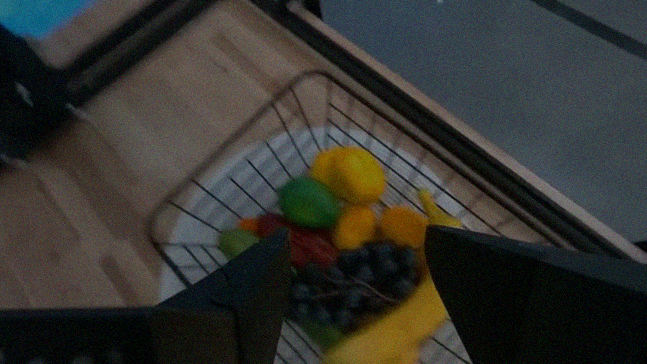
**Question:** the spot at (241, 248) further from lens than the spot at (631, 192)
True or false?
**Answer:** False

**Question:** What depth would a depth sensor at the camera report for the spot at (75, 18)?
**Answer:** 0.554 m

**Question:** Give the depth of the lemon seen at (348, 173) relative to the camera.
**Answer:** 0.333 m

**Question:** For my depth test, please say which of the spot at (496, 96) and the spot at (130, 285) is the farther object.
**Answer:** The spot at (496, 96)

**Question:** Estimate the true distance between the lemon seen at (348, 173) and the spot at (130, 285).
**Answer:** 0.304 m

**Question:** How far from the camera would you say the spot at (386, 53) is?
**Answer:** 1.518 m

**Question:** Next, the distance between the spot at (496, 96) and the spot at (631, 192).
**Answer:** 0.600 m

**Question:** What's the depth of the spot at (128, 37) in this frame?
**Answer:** 0.524 m

